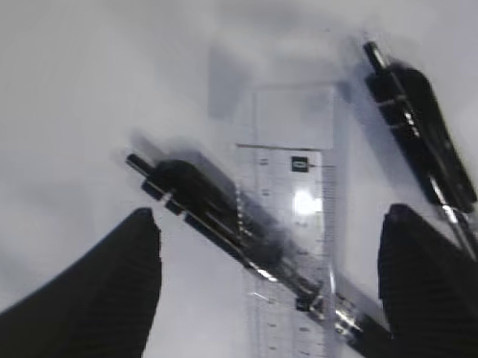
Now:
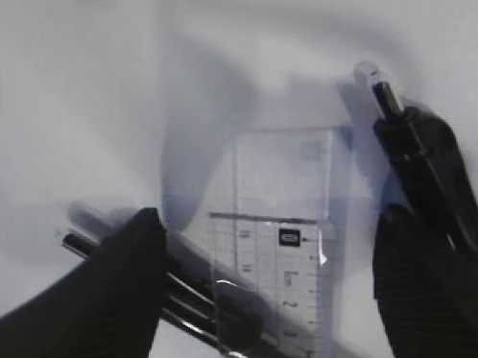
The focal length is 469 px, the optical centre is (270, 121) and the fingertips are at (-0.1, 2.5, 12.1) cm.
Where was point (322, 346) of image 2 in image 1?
[330, 266]
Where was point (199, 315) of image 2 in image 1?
[226, 230]
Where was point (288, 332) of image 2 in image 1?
[300, 250]
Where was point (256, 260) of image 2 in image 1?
[273, 184]
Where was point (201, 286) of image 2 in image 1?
[228, 207]
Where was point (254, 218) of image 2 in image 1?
[271, 148]
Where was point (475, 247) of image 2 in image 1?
[454, 183]
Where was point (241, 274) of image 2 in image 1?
[261, 196]
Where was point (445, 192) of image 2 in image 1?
[425, 132]
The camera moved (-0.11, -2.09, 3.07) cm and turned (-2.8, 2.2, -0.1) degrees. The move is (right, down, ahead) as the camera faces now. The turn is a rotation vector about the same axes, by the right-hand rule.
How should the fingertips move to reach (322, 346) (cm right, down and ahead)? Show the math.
Match in image 1: (330, 266)
Lens distortion: small
With the camera's turn undone = (330, 266) rotated by (2.8, -2.2, 0.1) degrees = (311, 241)
Disparity in y = 241 - 346 = -105 px
Pixels from centre = 241 - 121 = 120 px
Depth = (focal length * move down - pixels from centre * move ahead) / disparity = (469 * (-2.09) - 120 * 3.07) / (-105) = (-980.21 - 368.4) / (-105) = -1348.61 / (-105) = 12.8 cm
Right of the camera = (x - centre x) * depth / focal length = (322 - 270) * 12.8 / 469 = 1.4 cm
Down from the camera = (y - centre y) * depth / focal length = (346 - 121) * 12.8 / 469 = 6.1 cm
Offset = (right, down, depth) - fingertips = (1.4, 6.1, 12.8) - (-0.1, 2.5, 12.1) = (1.5, 3.6, 0.7) cm
If I closed now, would that point be between the fingertips? no
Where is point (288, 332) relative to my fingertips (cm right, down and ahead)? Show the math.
Match in image 1: (300, 250)
Lens distortion: small
With the camera's turn undone = (300, 250) rotated by (2.8, -2.2, 0.1) degrees = (281, 225)
Disparity in y = 225 - 332 = -107 px
Pixels from centre = 225 - 121 = 104 px
Depth = (focal length * move down - pixels from centre * move ahead) / disparity = (469 * (-2.09) - 104 * 3.07) / (-107) = (-980.21 - 319.28) / (-107) = -1299.49 / (-107) = 12.1 cm
Right of the camera = (x - centre x) * depth / focal length = (288 - 270) * 12.1 / 469 = 0.5 cm
Down from the camera = (y - centre y) * depth / focal length = (332 - 121) * 12.1 / 469 = 5.4 cm
Offset = (right, down, depth) - fingertips = (0.5, 5.4, 12.1) - (-0.1, 2.5, 12.1) = (0.6, 2.9, 0.0) cm
If I closed now, would that point be between the fingertips? no
